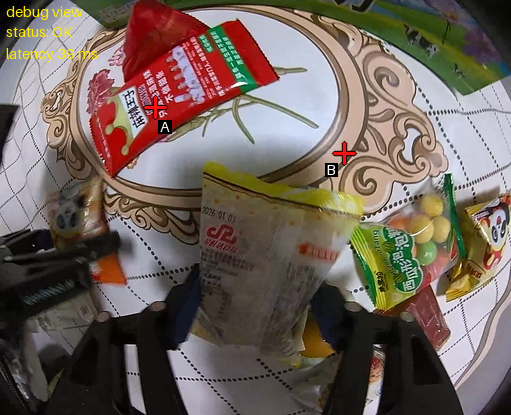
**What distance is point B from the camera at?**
roughly 3.5 inches

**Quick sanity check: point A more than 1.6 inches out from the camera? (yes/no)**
yes

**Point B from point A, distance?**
roughly 4.3 inches

